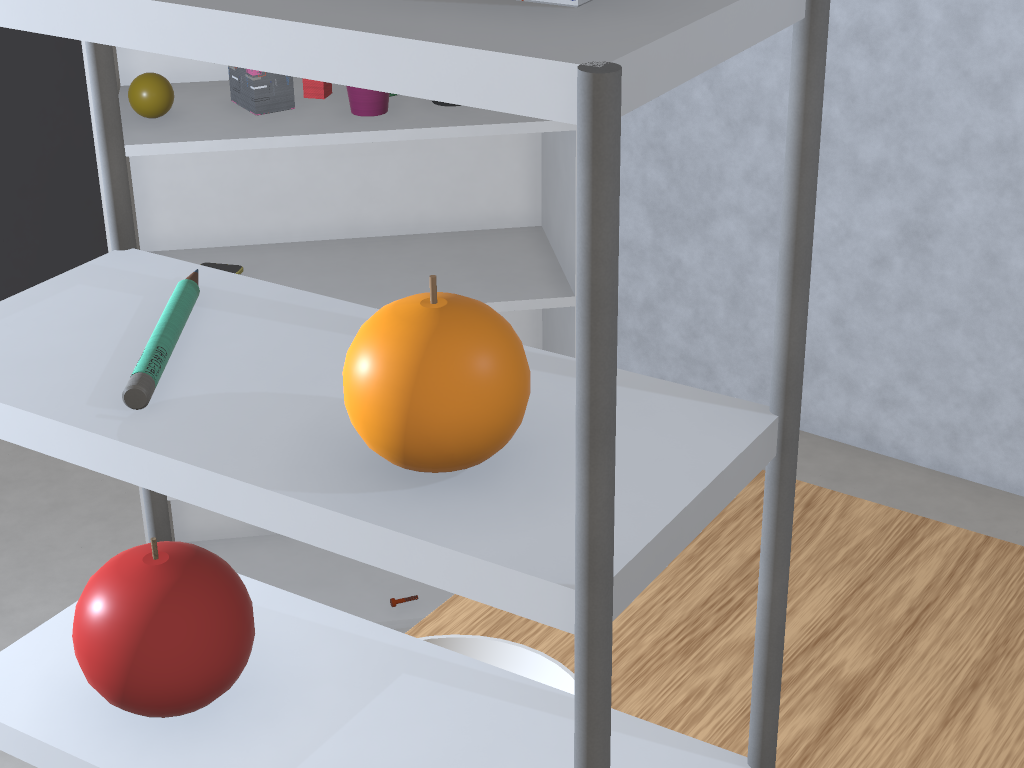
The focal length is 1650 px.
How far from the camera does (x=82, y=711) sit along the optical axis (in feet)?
2.49

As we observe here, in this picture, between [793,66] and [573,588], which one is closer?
[573,588]

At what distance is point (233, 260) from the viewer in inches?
105.81

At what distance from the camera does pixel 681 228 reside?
336.2cm

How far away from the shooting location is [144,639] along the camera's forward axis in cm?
71.3

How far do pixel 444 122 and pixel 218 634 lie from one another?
175.2 centimetres

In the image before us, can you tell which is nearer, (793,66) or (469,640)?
(793,66)

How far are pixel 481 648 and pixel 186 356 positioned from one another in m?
0.41

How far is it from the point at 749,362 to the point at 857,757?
2.40 meters

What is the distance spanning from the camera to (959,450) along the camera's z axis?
10.375ft

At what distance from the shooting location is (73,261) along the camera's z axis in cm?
358.3

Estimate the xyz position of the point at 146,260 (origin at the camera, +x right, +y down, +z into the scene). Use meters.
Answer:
(-0.176, -0.059, 0.795)

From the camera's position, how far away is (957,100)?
114.48 inches

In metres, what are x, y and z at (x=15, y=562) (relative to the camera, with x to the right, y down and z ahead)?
(-0.887, 0.319, 2.953)

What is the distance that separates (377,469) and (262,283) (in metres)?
0.19

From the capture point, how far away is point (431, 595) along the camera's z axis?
110.64 inches

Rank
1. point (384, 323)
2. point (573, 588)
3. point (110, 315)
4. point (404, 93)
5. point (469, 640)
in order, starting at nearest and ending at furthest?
point (404, 93) < point (573, 588) < point (384, 323) < point (110, 315) < point (469, 640)

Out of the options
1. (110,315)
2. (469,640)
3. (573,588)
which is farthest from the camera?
(469,640)

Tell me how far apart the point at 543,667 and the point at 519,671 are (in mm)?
19

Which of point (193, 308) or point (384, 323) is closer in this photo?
point (384, 323)

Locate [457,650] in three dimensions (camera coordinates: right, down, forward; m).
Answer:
(-0.034, 0.168, 1.043)

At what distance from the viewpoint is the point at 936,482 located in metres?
3.17

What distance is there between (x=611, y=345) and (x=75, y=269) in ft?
1.26
